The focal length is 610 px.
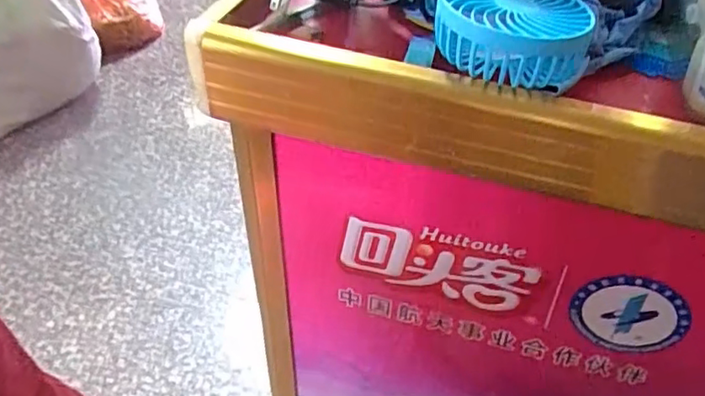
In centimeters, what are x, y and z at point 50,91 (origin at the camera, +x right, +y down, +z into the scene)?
(-59.8, -21.8, 130.7)

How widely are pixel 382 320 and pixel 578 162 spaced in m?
0.268

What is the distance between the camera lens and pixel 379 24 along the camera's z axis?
46.9 cm

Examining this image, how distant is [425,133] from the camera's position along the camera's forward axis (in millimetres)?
394

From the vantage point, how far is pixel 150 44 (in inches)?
60.41

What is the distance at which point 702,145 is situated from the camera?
338 millimetres

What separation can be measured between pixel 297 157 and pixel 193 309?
26.97 inches

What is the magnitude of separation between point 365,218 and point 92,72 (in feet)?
3.461

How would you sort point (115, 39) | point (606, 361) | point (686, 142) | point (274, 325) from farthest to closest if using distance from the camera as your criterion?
1. point (115, 39)
2. point (274, 325)
3. point (606, 361)
4. point (686, 142)

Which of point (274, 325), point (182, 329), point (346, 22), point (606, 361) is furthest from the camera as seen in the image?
point (182, 329)

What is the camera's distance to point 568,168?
379 millimetres

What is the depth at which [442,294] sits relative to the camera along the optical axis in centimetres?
52.6

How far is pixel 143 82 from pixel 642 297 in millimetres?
1269

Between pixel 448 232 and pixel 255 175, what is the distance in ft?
0.524

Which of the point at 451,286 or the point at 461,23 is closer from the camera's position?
the point at 461,23

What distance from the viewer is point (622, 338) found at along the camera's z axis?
486 millimetres

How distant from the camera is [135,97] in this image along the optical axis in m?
1.426

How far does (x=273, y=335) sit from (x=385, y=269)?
20.1 cm

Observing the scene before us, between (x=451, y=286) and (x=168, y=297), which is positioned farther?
(x=168, y=297)

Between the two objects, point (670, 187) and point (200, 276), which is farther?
point (200, 276)

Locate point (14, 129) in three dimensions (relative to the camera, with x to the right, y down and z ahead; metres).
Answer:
(-0.658, -0.139, 1.300)

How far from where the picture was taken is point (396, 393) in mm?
644

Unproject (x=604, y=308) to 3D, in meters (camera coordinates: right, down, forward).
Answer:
(0.199, 0.088, 0.471)
